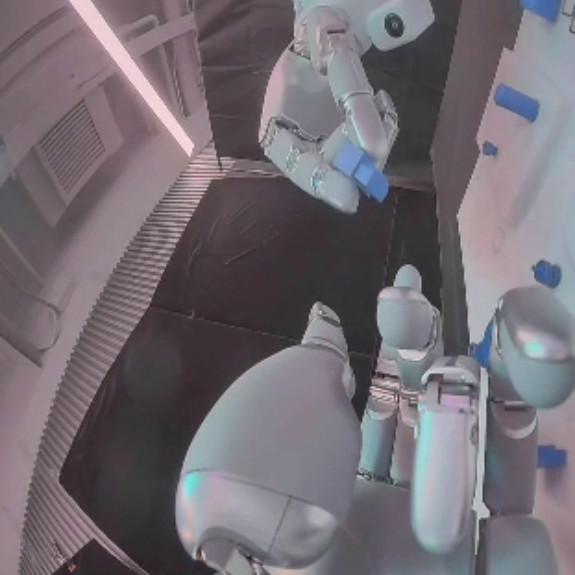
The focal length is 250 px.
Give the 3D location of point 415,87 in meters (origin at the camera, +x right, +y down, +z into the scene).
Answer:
(0.502, -0.718, 0.881)

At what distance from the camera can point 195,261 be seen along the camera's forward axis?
1.32 m

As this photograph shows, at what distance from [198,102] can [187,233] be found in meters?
2.02

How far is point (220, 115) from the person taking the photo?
1298 millimetres

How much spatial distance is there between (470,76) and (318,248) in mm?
829

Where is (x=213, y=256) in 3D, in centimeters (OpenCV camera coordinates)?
(-38.3, -13.4, 129.2)

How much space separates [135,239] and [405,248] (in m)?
1.73

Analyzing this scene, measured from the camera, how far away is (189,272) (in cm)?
128.6

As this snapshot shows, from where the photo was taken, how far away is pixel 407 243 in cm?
100.2

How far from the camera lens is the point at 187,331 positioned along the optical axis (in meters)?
1.09

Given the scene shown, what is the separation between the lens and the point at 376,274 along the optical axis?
38.08 inches

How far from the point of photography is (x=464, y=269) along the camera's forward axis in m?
0.27

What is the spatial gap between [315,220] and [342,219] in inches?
5.39

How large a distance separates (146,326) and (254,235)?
0.65 m

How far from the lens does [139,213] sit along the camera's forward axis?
1.82m

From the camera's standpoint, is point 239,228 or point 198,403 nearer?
point 198,403

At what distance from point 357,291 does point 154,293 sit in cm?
105.7

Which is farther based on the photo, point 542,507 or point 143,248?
point 143,248

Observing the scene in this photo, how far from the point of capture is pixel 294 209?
1301mm

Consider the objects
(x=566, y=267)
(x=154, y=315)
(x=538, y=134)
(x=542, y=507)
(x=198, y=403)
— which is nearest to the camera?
(x=542, y=507)

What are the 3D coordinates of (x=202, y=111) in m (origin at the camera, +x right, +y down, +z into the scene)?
(-1.005, -1.580, 2.607)

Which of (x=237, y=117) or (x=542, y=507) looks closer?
(x=542, y=507)

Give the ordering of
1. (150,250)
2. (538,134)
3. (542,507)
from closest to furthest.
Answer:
(542,507) < (538,134) < (150,250)
